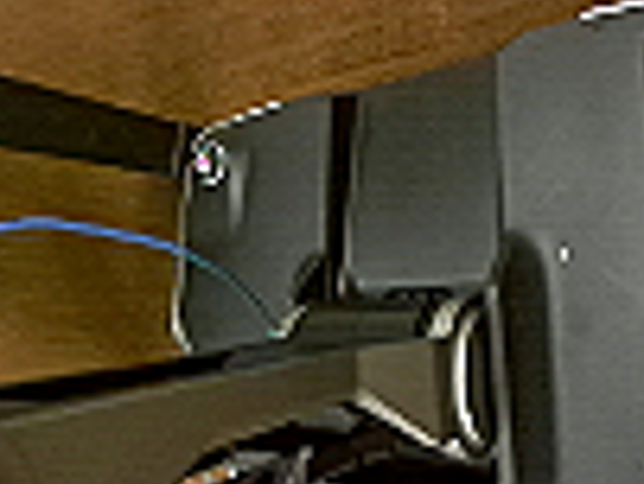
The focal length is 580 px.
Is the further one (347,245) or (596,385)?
(347,245)

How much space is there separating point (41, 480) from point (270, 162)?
19.76 inches

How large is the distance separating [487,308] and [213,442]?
0.247m

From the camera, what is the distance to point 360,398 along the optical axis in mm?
348

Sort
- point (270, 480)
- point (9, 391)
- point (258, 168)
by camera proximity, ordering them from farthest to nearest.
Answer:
point (258, 168)
point (9, 391)
point (270, 480)

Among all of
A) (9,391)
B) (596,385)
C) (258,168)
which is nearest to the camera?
(9,391)

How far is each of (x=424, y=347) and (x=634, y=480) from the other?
0.181 metres

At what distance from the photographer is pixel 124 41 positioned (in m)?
1.063

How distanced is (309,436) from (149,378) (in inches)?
5.36

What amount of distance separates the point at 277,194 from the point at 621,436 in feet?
1.371

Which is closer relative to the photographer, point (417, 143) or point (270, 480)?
point (270, 480)

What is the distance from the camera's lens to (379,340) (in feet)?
1.400

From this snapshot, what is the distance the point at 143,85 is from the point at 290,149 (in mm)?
515

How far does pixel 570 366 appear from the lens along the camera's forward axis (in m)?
0.423

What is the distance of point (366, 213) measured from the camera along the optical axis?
2.019ft

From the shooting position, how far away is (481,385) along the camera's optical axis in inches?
16.42

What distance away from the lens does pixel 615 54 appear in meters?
0.437

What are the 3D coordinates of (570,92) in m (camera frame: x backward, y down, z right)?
(-0.456, -0.125, 0.206)

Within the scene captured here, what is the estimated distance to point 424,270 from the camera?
55.5 centimetres

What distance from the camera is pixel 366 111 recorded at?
0.648 meters

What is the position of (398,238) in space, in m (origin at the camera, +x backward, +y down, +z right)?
(-0.583, -0.003, 0.079)

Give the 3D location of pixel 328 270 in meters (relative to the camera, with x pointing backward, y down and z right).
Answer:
(-0.599, 0.030, 0.008)

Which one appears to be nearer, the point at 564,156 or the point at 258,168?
the point at 564,156
